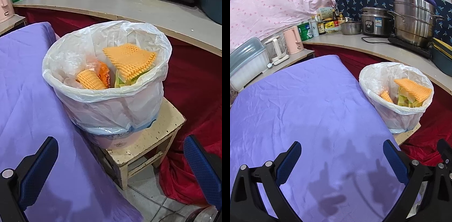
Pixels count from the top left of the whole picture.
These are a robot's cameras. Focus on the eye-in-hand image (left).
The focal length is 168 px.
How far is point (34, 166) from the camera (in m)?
0.075
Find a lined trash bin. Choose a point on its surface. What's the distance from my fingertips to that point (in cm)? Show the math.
Where the fingertips would meet: at (123, 139), depth ~ 12.9 cm
Lined trash bin: at (109, 100), depth ~ 26.2 cm
Forward = object depth - fingertip depth = 26.2 - 12.9 = 13.3 cm
Right of the fingertips ~ -2.0 cm
Down from the fingertips ~ -2.4 cm
Total distance = sqrt(forward**2 + right**2 + down**2) = sqrt(13.3**2 + (-2.0)**2 + (-2.4)**2) = 13.7 cm
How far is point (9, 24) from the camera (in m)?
0.674
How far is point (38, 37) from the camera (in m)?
0.451
